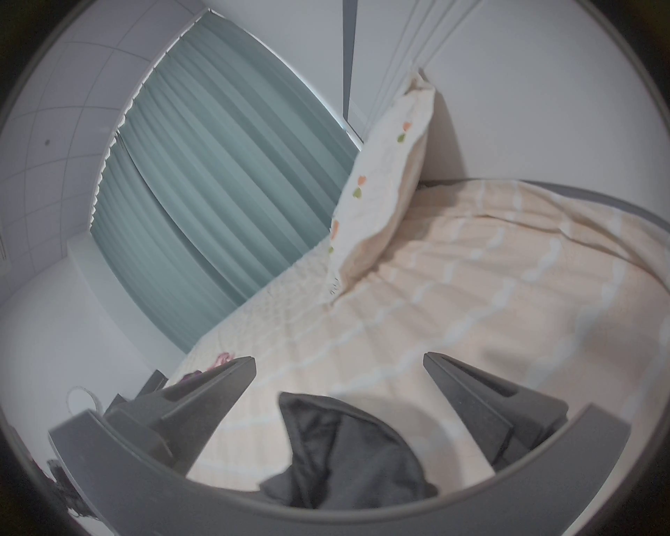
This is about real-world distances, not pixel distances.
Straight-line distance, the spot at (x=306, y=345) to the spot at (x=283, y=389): 0.079 m.
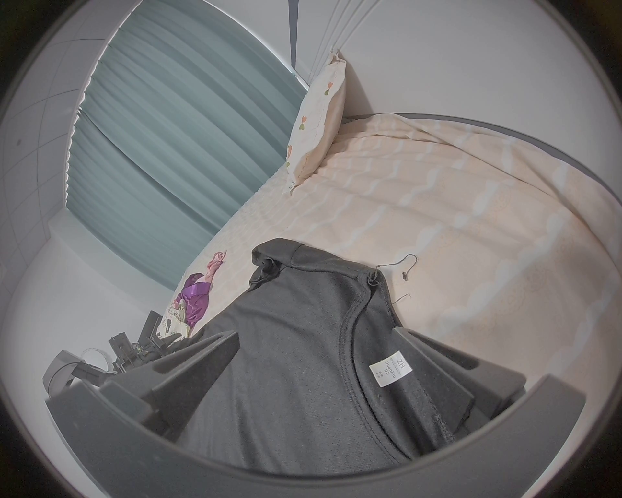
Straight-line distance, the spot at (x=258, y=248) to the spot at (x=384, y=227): 0.237 m.
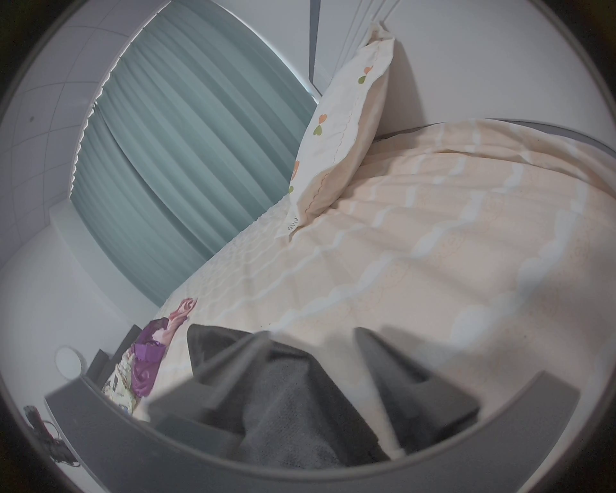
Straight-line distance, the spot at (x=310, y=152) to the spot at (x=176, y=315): 0.565 m.
